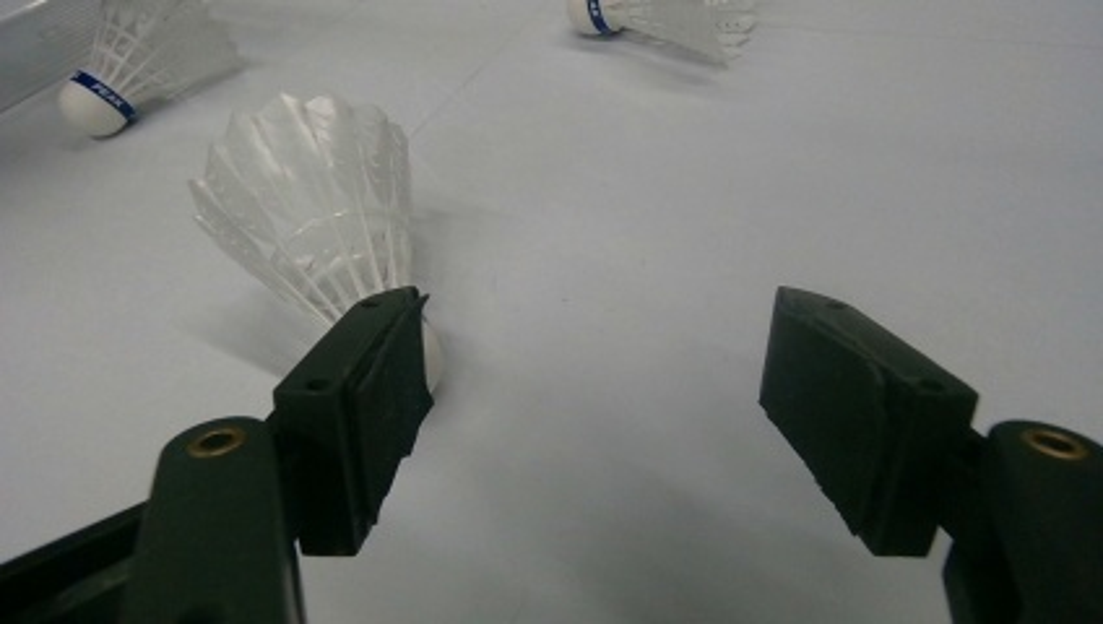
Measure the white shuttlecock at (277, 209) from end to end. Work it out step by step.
Physical span ≈ 5.4 cm
Edges: (199, 209), (409, 209)
Span in the image = 409 - 199 = 210 px
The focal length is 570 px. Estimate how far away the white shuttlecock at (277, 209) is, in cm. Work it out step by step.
Distance = focal length × physical span / span in the image = 570 × 5.4 / 210 = 14.7 cm
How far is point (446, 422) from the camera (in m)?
0.14
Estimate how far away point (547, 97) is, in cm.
23.6
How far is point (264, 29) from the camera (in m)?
0.33
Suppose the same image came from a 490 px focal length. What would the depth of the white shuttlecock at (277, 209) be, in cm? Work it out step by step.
Distance = focal length × physical span / span in the image = 490 × 5.4 / 210 = 12.6 cm
